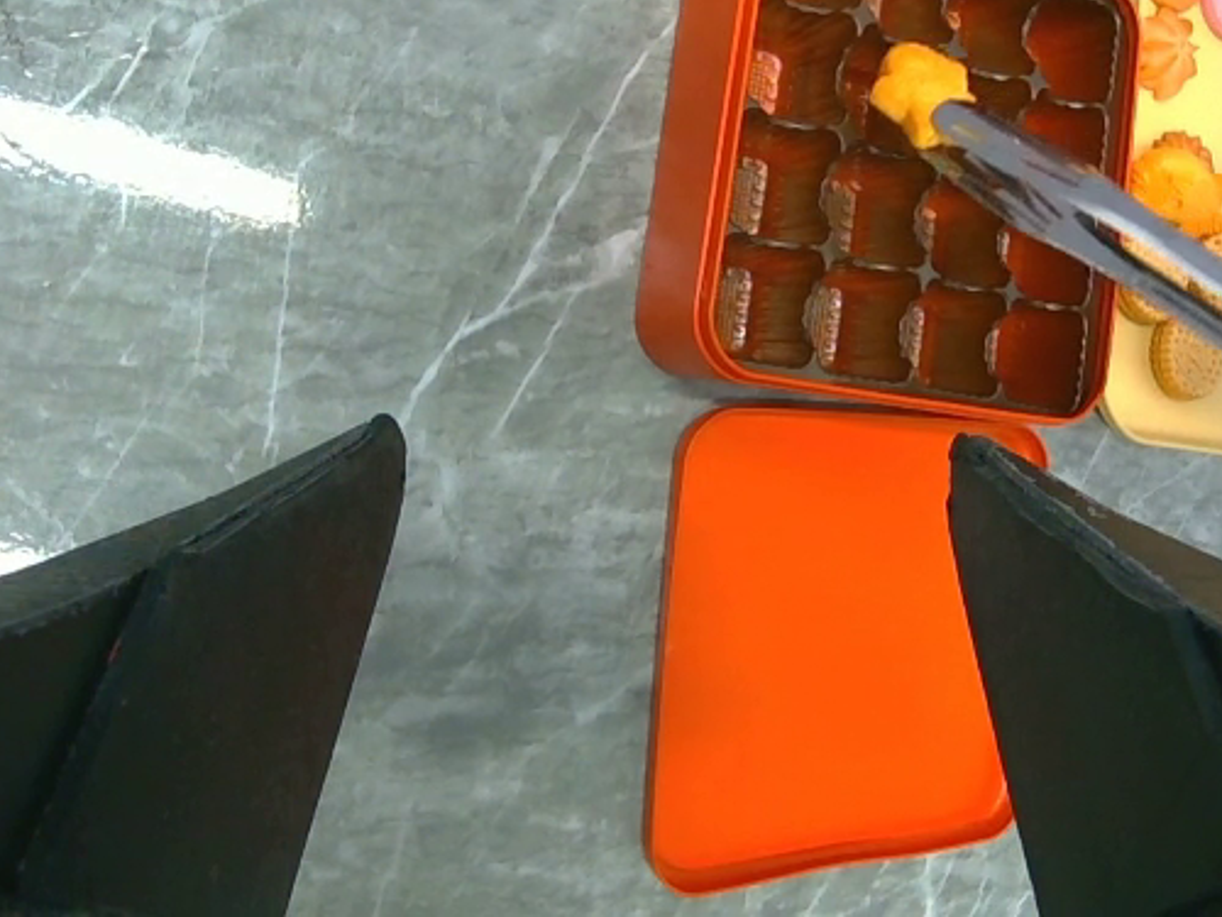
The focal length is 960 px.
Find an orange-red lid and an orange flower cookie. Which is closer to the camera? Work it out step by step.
Orange-red lid: at (824, 734), depth ≈ 39.4 cm
Orange flower cookie: at (1167, 59), depth ≈ 47.0 cm
Compare the depths: 39.4 < 47.0
Closer to the camera: orange-red lid
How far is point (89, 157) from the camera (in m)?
0.28
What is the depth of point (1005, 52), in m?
0.39
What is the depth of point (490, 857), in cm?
33.4
